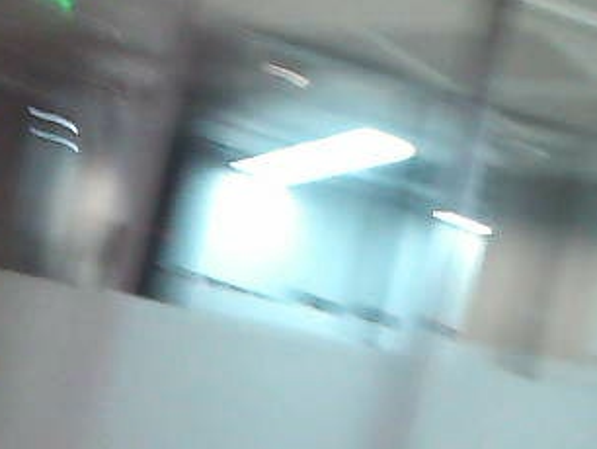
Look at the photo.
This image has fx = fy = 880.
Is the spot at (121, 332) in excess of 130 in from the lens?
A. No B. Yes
A. No
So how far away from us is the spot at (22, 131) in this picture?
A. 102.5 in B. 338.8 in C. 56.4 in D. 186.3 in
A. 102.5 in
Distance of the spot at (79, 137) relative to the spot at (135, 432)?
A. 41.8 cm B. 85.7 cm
B. 85.7 cm
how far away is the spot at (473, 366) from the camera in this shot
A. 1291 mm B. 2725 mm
B. 2725 mm
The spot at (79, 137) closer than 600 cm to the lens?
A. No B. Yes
B. Yes
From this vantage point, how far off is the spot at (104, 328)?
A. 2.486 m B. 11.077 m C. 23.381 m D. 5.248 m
A. 2.486 m
